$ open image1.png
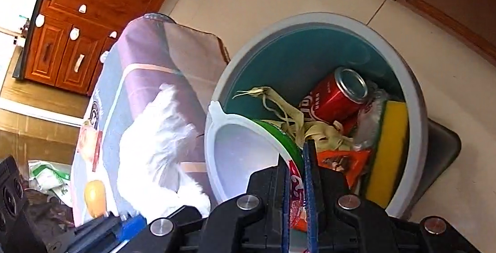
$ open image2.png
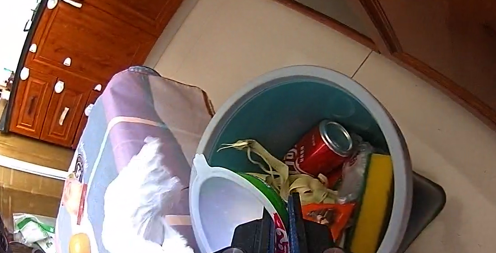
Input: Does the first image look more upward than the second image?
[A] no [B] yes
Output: [A] no
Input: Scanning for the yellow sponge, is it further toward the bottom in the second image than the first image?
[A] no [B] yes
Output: [B] yes
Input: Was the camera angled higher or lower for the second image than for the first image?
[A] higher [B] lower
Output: [A] higher
